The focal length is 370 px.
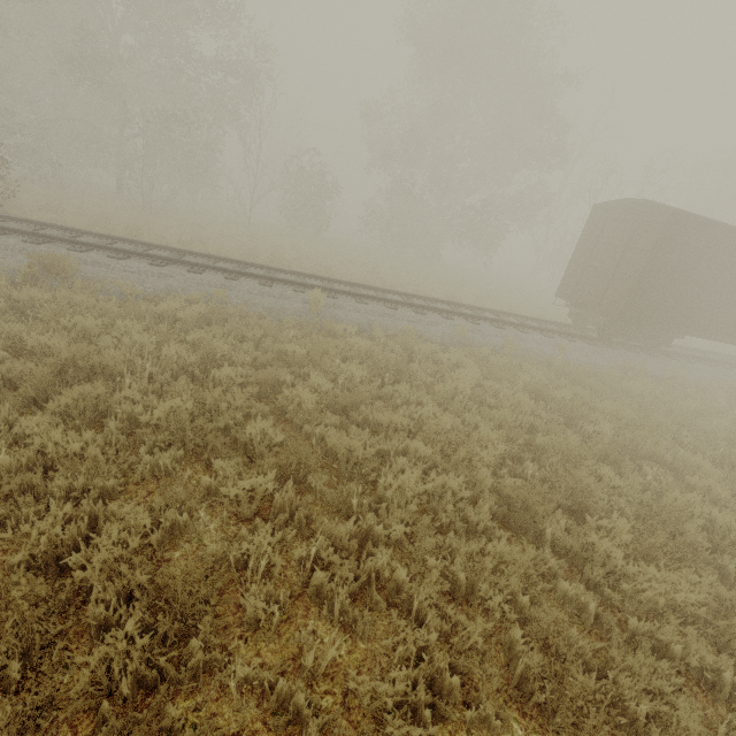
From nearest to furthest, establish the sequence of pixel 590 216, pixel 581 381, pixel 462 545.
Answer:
pixel 462 545 < pixel 581 381 < pixel 590 216

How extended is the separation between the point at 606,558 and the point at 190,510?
189 inches

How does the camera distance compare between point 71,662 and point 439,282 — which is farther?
point 439,282

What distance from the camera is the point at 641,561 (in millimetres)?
4320

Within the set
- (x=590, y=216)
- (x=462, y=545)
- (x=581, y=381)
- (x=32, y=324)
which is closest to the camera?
(x=462, y=545)

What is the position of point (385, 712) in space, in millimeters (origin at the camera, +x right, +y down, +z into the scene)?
(139, 2676, 2859)

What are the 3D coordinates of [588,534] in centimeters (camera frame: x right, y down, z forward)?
(295, 223, 493)

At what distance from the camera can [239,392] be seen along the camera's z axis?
5.86 metres

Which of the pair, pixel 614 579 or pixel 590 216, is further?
pixel 590 216

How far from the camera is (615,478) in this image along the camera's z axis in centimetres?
593

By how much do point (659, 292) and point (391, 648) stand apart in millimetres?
14258

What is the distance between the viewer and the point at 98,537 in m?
3.22

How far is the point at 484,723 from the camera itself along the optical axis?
293 centimetres

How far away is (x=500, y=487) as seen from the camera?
15.6 feet

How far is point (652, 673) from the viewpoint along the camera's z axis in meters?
3.47

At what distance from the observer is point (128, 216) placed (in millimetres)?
18922

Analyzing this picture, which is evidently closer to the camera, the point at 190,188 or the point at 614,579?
the point at 614,579

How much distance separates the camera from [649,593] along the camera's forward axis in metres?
3.77

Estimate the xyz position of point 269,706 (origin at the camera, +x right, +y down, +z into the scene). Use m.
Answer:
(-0.72, 2.47, 2.69)

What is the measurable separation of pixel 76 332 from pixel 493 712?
26.7 ft

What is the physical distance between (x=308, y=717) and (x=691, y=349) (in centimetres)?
2160

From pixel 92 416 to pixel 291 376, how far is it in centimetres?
310

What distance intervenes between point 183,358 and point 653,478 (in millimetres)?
8754
